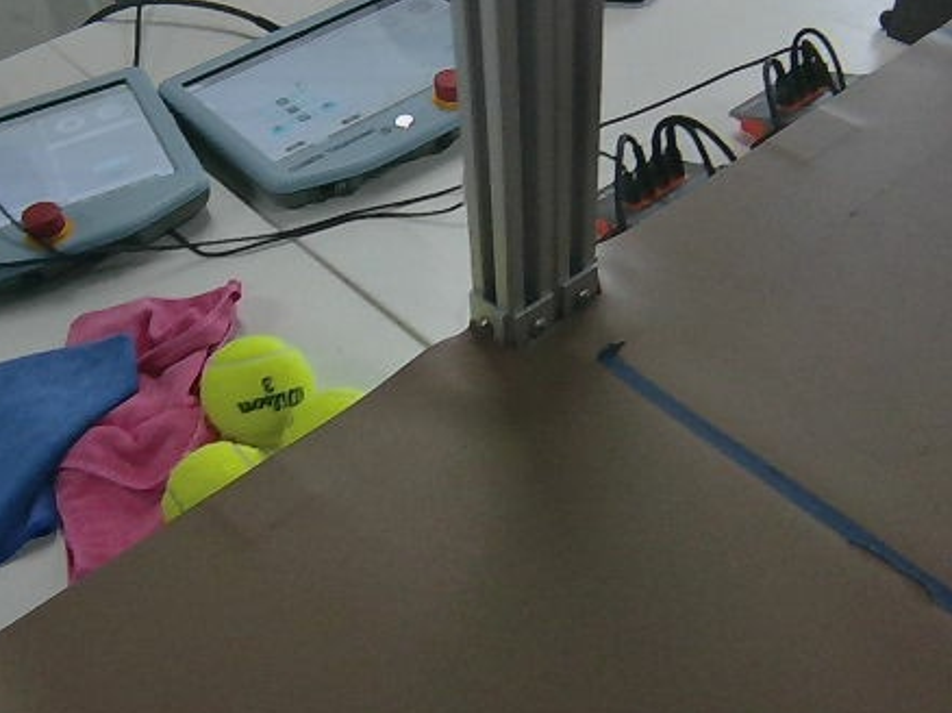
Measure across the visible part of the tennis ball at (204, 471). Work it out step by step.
Real size ≈ 5.0 cm
Endpoints: (163, 498), (244, 446)
Apparent size = sqrt((244 - 163)^2 + (498 - 446)^2) = 96 px
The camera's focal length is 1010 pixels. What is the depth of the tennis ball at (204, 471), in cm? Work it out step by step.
Depth = focal length * real size / apparent size = 1010 * 5.0 / 96 = 52.6 cm
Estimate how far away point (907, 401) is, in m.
0.470
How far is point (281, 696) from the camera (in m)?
0.392
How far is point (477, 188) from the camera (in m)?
0.464
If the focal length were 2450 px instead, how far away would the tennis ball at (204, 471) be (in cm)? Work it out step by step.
Depth = focal length * real size / apparent size = 2450 * 5.0 / 96 = 127.6 cm
